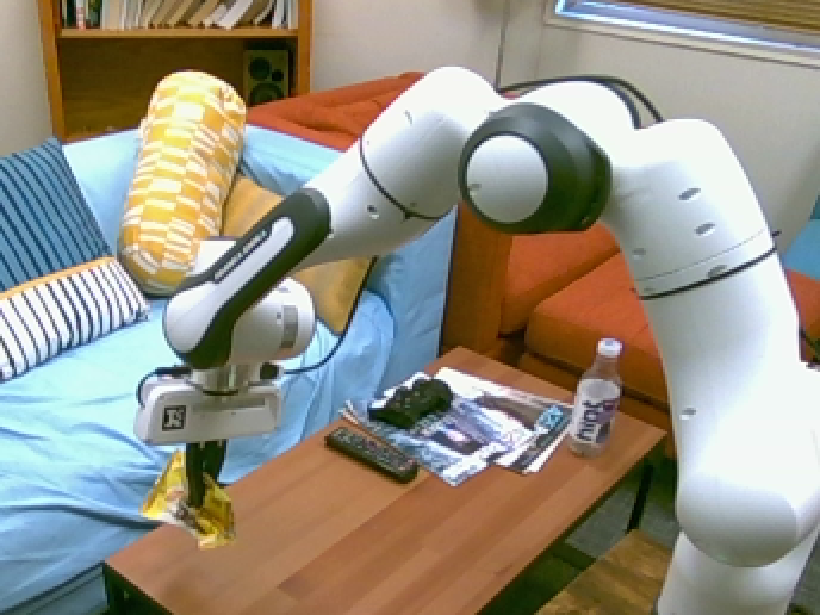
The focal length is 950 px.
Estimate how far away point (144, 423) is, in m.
1.142
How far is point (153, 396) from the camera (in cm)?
113.1
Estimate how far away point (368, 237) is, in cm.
90.9
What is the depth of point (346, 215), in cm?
89.7
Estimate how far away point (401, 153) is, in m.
0.854
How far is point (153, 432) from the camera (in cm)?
114.6
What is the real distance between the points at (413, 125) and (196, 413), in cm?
46.7
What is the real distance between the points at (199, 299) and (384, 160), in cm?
24.5
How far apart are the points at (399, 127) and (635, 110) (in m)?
0.202
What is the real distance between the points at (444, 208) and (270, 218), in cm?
16.8
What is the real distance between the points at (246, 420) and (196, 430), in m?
0.074
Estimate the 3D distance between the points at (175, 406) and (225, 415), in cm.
7.4
